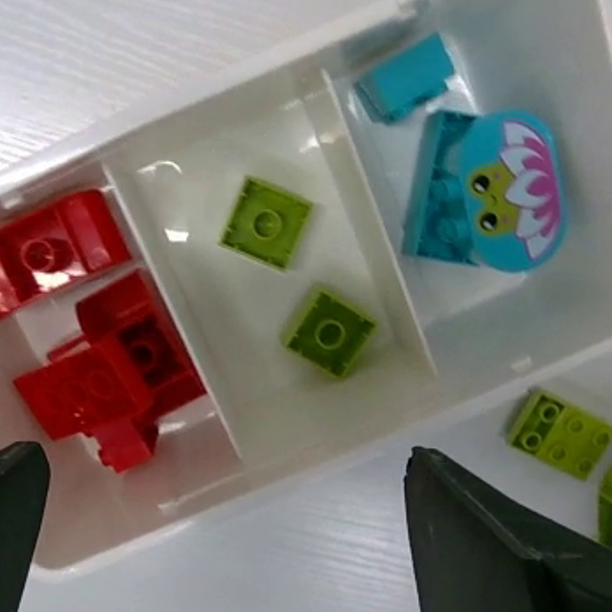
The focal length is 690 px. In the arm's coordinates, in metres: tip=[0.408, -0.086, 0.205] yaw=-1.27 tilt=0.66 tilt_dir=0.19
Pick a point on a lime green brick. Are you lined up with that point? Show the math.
Lime green brick: at (556, 431)
Spot straight below the gripper: (201, 352)
Error right in the image: about 0.175 m
Error up in the image: about -0.047 m
Image right, in the arm's axes = (cos(yaw), sin(yaw)) = (cos(-1.27), sin(-1.27)) = (0.296, -0.955)
Image up, in the arm's axes = (-sin(yaw), cos(yaw)) = (0.955, 0.296)
Move = error right * image right + error up * image up = 0.175 * (0.296, -0.955) + (-0.047) * (0.955, 0.296) = (0.007, -0.181) m
Goal = tip + move = (0.408, -0.086) + (0.007, -0.181) = (0.415, -0.267) m
Distance to move = sqrt(0.007^2 + (-0.181)^2) = 0.181 m
Lined up (within 0.02 m)? 0.181 >= 0.02, so no
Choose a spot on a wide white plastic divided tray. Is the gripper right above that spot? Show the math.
Wide white plastic divided tray: at (466, 335)
Spot straight below the gripper: (201, 352)
Error right in the image: about 0.120 m
Error up in the image: about 0.003 m
Image right, in the arm's axes = (cos(yaw), sin(yaw)) = (cos(-1.27), sin(-1.27)) = (0.296, -0.955)
Image up, in the arm's axes = (-sin(yaw), cos(yaw)) = (0.955, 0.296)
Move = error right * image right + error up * image up = 0.120 * (0.296, -0.955) + 0.003 * (0.955, 0.296) = (0.038, -0.114) m
Goal = tip + move = (0.408, -0.086) + (0.038, -0.114) = (0.446, -0.200) m
Distance to move = sqrt(0.038^2 + (-0.114)^2) = 0.120 m
Lined up (within 0.02 m)? 0.120 >= 0.02, so no
